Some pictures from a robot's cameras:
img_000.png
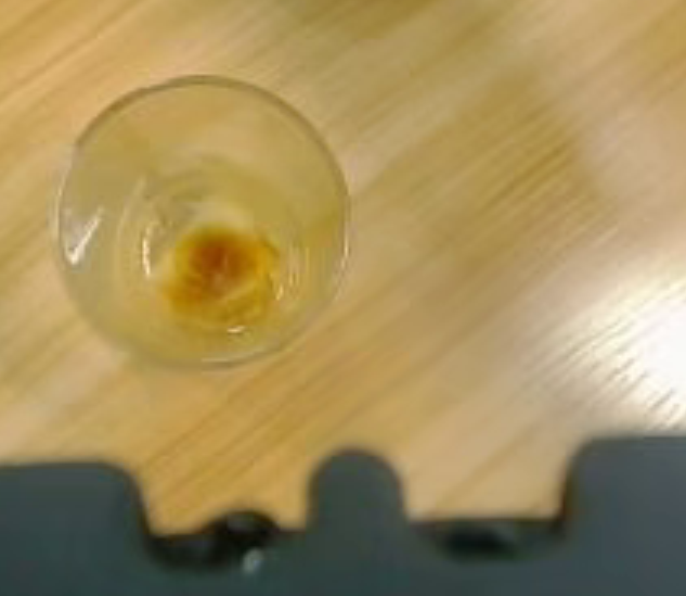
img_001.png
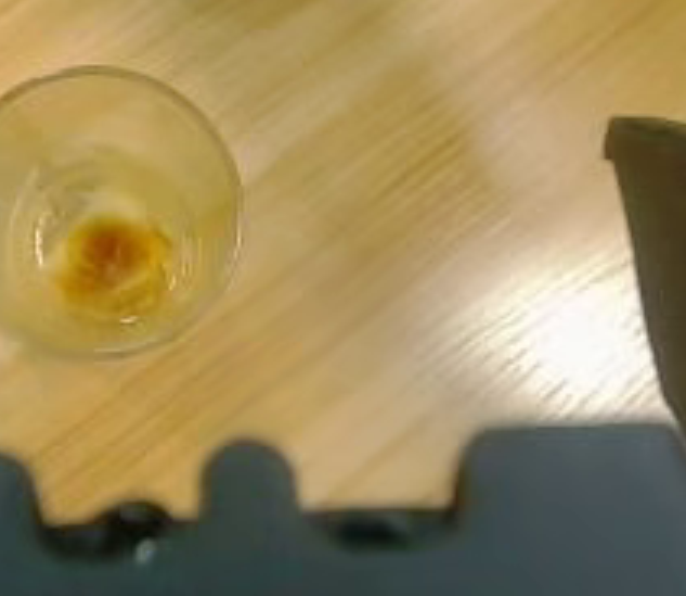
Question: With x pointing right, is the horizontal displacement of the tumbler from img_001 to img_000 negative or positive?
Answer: Positive

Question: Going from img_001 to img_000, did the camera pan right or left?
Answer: Left

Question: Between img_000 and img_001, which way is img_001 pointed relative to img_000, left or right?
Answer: Right

